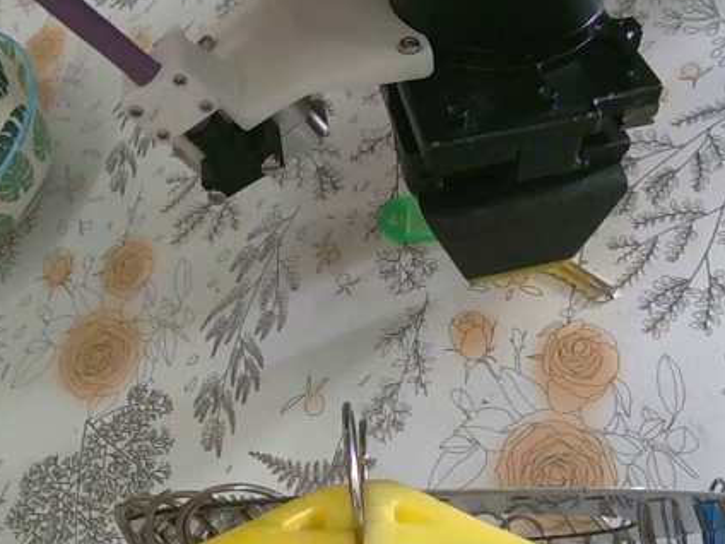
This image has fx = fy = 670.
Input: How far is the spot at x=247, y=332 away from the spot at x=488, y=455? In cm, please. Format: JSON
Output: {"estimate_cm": 10.9}
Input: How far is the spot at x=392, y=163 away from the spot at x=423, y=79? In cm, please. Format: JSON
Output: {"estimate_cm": 12.7}
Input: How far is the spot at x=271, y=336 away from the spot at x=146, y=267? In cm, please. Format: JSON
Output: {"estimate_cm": 7.4}
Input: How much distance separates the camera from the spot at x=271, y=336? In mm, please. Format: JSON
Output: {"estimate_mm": 273}
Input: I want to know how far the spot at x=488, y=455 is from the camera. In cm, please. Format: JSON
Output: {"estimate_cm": 23.3}
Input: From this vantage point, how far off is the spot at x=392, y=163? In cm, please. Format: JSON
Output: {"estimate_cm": 29.3}
